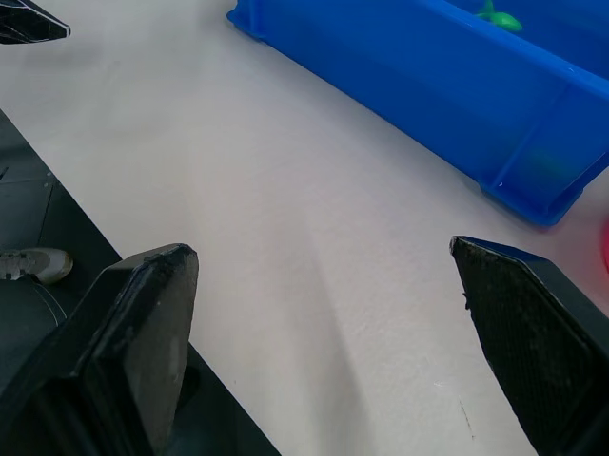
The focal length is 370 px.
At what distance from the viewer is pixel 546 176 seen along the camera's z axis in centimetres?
22.6

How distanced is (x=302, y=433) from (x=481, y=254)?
0.120 m

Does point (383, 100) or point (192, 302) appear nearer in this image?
point (192, 302)

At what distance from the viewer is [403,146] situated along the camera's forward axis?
0.264 metres

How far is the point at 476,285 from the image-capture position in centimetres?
8.9

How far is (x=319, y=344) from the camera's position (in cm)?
18.1

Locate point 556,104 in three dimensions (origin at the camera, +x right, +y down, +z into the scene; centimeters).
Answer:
(13.3, -6.4, 19.8)

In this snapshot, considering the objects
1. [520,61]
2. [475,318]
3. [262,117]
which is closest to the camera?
[475,318]

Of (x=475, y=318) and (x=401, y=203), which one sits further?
(x=401, y=203)

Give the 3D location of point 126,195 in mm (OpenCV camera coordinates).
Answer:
(-108, -18, 226)

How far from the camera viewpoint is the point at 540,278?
0.066 meters

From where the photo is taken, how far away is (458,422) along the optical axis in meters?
0.161

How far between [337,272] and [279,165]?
0.273ft

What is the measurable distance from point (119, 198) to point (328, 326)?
0.475ft

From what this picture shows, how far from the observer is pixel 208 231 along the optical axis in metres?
0.215

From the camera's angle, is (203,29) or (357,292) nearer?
(357,292)

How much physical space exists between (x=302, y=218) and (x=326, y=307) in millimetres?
57

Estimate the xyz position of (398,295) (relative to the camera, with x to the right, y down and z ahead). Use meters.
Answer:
(0.048, 0.037, 0.196)

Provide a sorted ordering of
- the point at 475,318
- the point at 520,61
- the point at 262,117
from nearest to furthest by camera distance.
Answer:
the point at 475,318 < the point at 520,61 < the point at 262,117

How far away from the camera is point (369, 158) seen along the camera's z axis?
25.5cm

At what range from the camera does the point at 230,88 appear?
0.284 meters

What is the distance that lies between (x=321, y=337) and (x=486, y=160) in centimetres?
16.1
